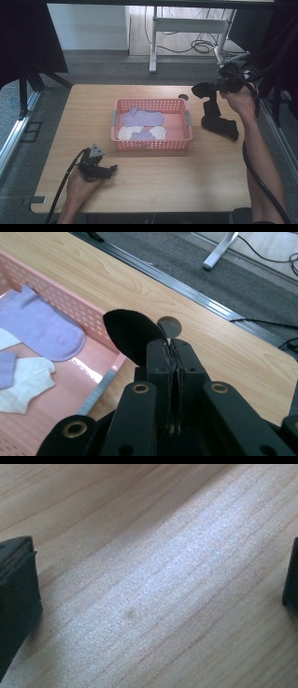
The distance between the camera and the surface at x=238, y=640 comes out to 102 mm.
In the real scene, the surface at x=145, y=637 and the surface at x=64, y=678 are separated by 28 mm, point to point.
For the surface at x=64, y=678 versus the surface at x=96, y=491, the deeper object is the surface at x=96, y=491.
In camera coordinates, the surface at x=238, y=661 has a depth of 100 mm.
The surface at x=237, y=560 sits 112 mm from the camera.
Measured point to point, the surface at x=238, y=661 and the surface at x=183, y=576 are 33 mm apart.
